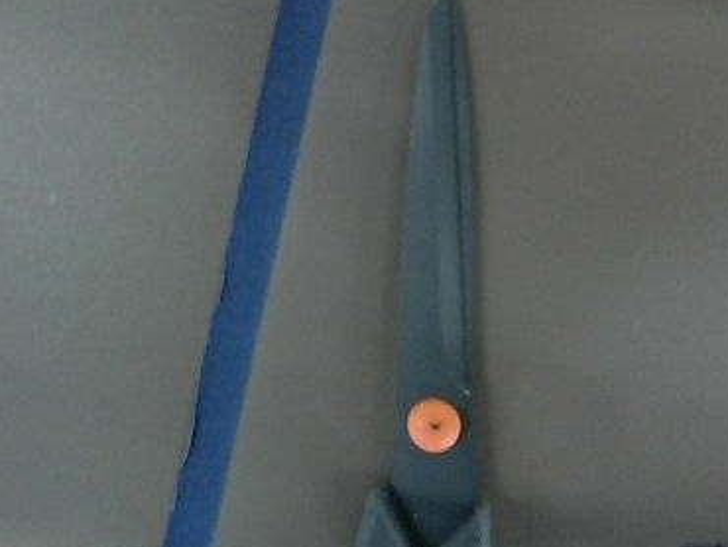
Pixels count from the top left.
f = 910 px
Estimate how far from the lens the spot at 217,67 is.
Maybe 0.179 m.
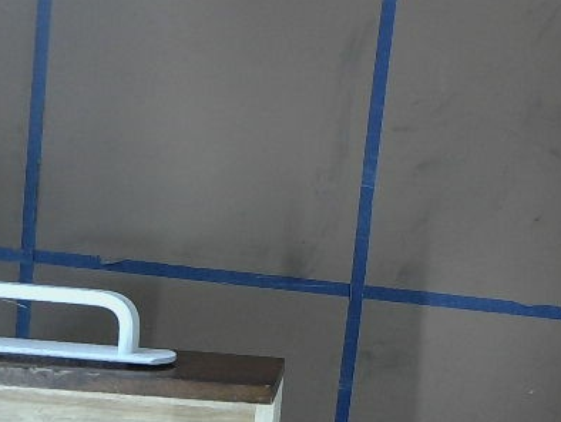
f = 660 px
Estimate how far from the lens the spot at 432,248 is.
Maybe 0.470 m.
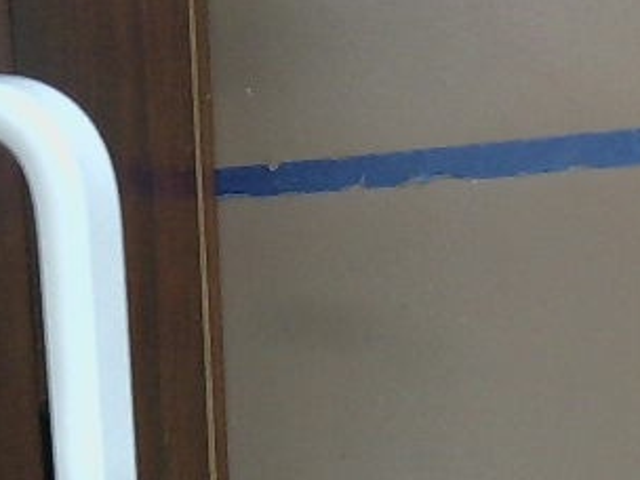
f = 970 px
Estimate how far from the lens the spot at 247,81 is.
Maybe 0.285 m.
